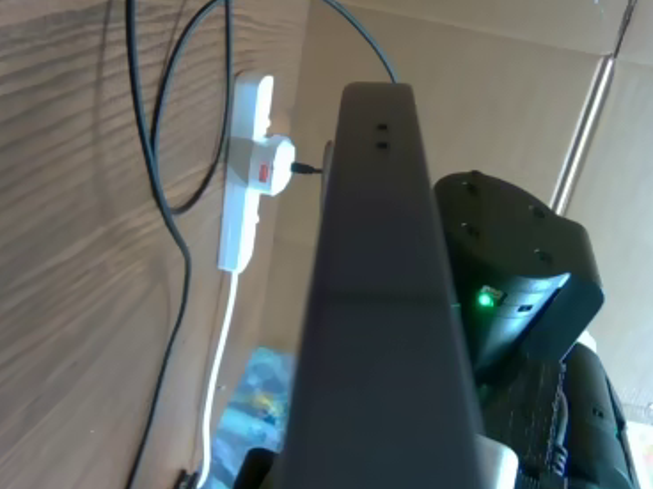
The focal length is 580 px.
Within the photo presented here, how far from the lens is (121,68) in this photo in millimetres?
304

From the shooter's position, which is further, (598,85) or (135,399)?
(598,85)

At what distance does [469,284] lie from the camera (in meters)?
0.193

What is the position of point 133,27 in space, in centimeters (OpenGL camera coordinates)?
(-9.3, 10.5, -28.1)

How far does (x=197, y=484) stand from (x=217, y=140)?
0.401 m

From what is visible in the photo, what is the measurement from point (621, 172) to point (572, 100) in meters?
0.139

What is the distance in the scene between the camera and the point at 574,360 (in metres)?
0.259

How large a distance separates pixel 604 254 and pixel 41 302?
872mm

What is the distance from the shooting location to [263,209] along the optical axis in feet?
2.755

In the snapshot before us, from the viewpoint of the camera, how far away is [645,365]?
38.56 inches

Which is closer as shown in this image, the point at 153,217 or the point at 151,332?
the point at 153,217

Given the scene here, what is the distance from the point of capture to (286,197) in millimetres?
956

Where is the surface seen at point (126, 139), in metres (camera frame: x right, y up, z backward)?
(-0.113, 0.060, -0.329)

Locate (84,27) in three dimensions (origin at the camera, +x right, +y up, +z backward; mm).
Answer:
(-109, 98, -262)

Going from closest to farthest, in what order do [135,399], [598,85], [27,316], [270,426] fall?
[27,316] < [135,399] < [598,85] < [270,426]

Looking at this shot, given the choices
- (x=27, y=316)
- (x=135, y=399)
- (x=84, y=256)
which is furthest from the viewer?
(x=135, y=399)

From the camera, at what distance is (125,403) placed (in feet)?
1.360

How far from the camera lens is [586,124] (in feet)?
2.821

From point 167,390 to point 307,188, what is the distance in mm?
500

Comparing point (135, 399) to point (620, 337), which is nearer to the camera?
point (135, 399)

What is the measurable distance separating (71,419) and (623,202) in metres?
0.843

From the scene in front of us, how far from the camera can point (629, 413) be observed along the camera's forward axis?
1.016 meters

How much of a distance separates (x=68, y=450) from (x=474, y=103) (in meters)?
0.732
